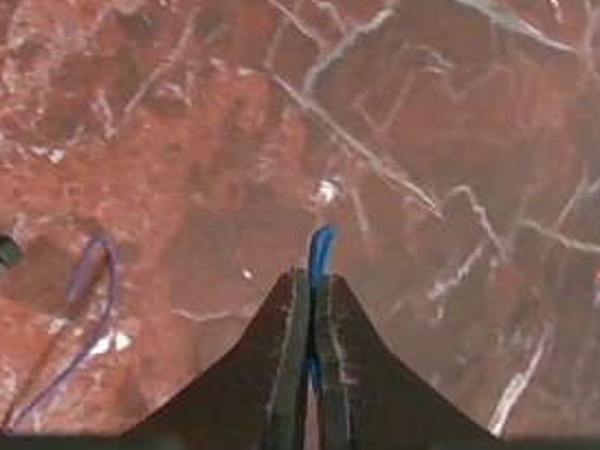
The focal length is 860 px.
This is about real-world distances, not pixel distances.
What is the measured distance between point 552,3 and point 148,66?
293mm

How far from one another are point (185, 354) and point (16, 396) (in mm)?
65

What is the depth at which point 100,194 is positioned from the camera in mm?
257

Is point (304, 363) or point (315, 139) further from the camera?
point (315, 139)

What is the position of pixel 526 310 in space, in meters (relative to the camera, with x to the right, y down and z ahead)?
(0.132, 0.050, 0.502)

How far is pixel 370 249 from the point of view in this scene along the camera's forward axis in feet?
1.213

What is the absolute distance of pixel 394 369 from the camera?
100 millimetres

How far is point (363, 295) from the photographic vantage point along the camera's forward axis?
0.372 m

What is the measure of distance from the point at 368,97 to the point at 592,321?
31.3cm

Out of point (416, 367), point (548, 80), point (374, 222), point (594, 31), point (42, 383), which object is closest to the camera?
point (42, 383)

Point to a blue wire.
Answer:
[317, 249]

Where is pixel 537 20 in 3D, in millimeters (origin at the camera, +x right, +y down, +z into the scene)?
(130, -112, 463)

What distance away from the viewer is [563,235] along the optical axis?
0.530 m

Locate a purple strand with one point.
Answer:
(110, 288)

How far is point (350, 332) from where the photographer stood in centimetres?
11.3

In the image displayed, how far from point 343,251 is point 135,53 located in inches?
5.28

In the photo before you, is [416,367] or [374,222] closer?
[374,222]

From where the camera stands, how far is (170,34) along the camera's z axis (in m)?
0.268

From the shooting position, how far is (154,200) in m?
0.274
